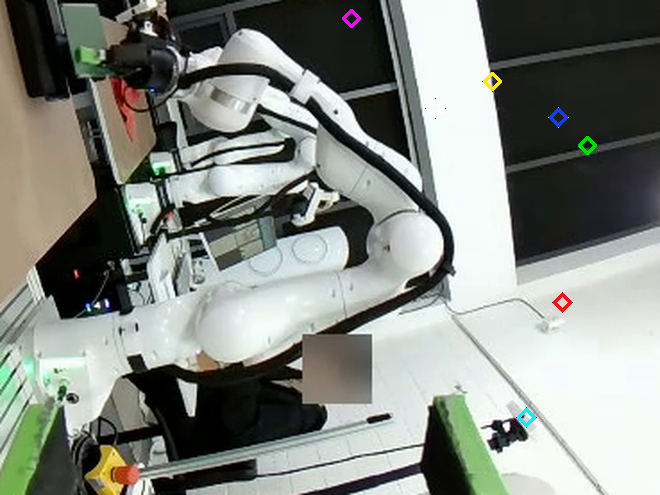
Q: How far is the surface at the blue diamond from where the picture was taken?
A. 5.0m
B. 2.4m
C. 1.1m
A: A
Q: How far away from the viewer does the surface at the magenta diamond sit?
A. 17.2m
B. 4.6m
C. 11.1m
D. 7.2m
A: B
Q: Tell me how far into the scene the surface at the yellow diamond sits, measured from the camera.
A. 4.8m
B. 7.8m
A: A
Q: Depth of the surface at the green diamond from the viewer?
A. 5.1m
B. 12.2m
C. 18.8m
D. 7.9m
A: A
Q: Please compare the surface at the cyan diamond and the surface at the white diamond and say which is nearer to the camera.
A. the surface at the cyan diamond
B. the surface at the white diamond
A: A
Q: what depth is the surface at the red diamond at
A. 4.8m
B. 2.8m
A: A
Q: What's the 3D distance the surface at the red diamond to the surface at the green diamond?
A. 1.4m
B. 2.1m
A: A
